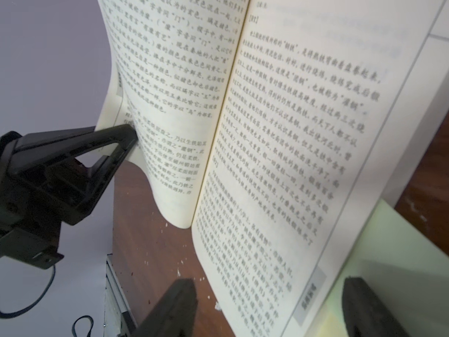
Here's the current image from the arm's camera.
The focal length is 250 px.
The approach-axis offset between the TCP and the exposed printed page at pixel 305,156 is 4.6 cm.
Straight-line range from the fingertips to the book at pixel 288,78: 9.1 cm.
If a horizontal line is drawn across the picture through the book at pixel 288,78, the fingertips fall below it.
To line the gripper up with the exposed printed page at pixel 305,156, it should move 2.0 cm right and 2.6 cm up.
